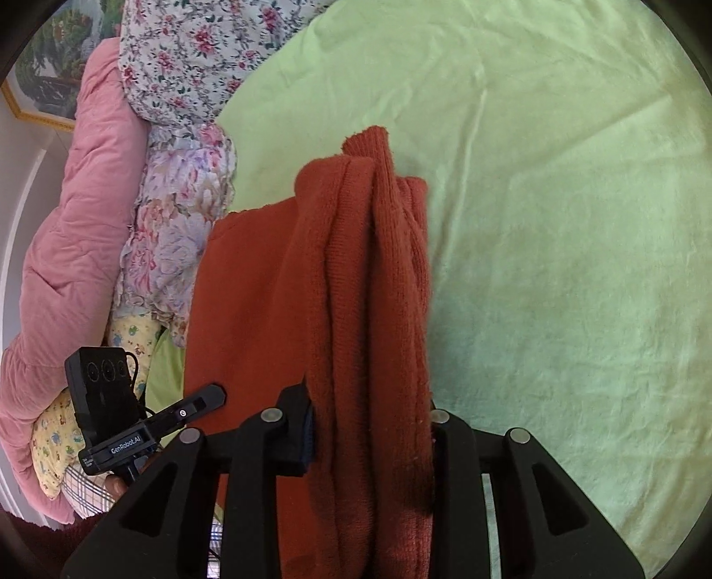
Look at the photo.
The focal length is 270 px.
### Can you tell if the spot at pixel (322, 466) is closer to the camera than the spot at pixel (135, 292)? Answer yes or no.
Yes.

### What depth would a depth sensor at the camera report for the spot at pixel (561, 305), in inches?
~3.3 inches.

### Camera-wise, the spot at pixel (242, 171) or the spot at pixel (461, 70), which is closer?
The spot at pixel (461, 70).

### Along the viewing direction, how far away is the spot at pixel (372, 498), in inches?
~2.9 inches.

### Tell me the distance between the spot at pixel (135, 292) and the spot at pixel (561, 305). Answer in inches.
~24.9 inches.

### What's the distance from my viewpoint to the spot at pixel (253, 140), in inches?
~13.4 inches.

